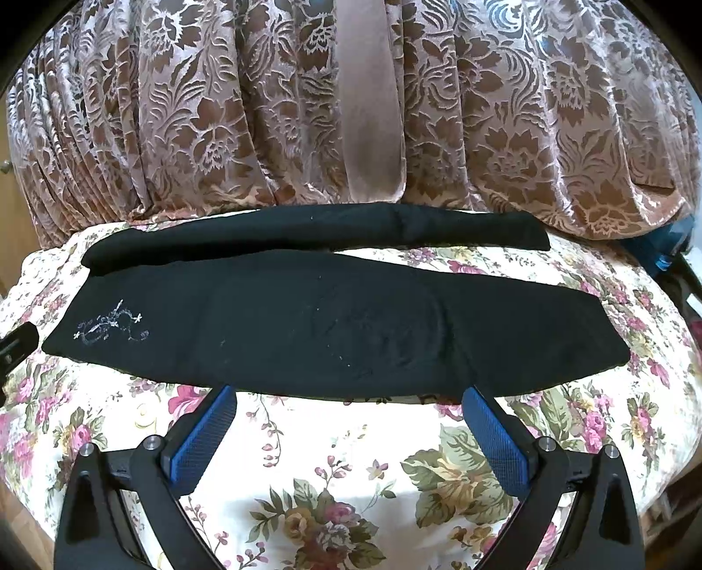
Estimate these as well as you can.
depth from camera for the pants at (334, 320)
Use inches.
I'd estimate 10.2 inches.

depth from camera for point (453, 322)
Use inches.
I'd estimate 10.4 inches.

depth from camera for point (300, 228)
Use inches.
I'd estimate 14.1 inches.

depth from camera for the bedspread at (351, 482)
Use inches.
I'd estimate 6.0 inches.

